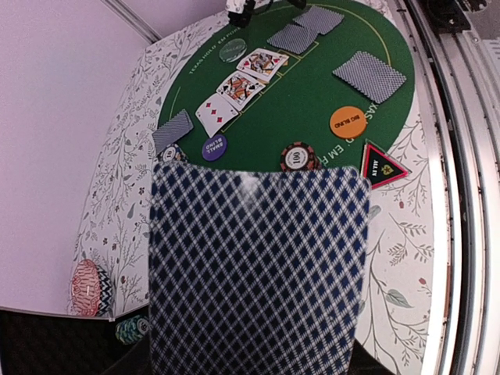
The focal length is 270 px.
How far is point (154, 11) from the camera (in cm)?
66.4
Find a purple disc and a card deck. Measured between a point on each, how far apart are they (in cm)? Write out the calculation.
Purple disc: pixel (214, 148), depth: about 41.6 cm
Card deck: pixel (262, 62), depth: about 43.6 cm
Offset across the image: about 17.5 cm
Depth offset = 43.6 - 41.6 = 2.0 cm
Distance = sqrt(offset across the image^2 + depth offset^2) = sqrt(17.5^2 + 2.0^2) = 17.6 cm
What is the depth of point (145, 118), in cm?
56.6
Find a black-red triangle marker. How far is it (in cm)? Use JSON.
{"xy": [380, 168], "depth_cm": 28.4}
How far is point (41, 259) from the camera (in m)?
0.47
